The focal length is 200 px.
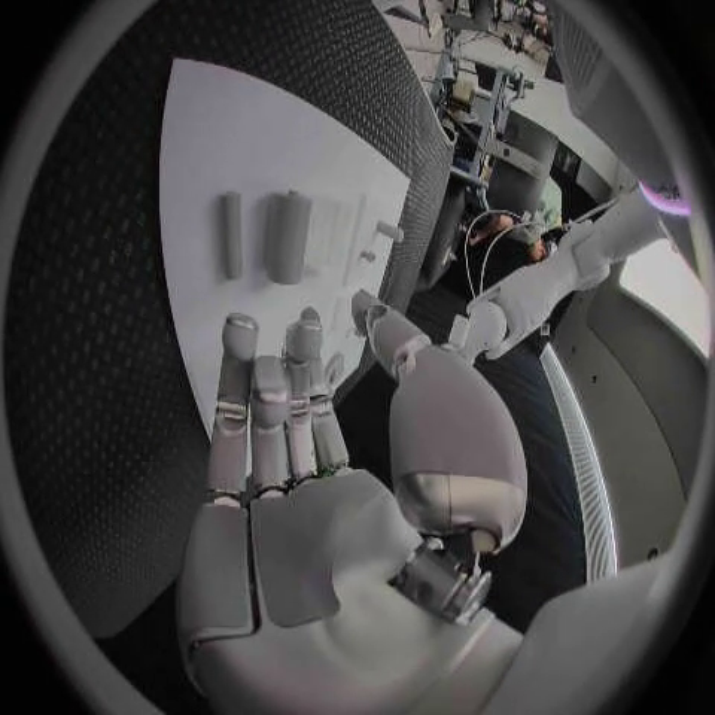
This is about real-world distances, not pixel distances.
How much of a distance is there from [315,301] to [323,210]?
88 mm

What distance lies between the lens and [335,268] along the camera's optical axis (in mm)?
245

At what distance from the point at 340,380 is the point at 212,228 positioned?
365 millimetres

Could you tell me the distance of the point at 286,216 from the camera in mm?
127

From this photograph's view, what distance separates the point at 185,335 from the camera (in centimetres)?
11.7

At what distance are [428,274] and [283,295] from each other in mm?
1438

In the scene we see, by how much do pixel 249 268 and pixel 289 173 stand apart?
0.072m

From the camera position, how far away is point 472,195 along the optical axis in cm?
116.1

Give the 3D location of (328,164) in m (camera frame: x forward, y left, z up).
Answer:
(0.158, 0.022, 0.148)

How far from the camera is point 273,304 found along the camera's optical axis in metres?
0.185

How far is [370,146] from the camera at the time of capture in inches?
7.52

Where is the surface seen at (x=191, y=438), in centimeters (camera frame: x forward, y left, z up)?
(15.6, 16.1, -6.7)

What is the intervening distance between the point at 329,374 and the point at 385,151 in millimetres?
298

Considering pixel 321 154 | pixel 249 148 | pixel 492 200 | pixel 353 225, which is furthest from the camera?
pixel 492 200

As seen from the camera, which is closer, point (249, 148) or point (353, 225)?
point (249, 148)

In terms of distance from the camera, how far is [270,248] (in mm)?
145

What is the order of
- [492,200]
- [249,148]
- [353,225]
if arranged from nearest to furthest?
[249,148], [353,225], [492,200]

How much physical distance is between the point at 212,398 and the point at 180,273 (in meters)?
0.100

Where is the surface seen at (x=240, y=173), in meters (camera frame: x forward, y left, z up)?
(0.102, 0.076, 0.100)

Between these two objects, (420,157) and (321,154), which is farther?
(420,157)

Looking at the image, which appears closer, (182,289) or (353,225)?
(182,289)

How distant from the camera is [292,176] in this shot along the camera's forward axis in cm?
13.6

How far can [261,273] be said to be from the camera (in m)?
0.158
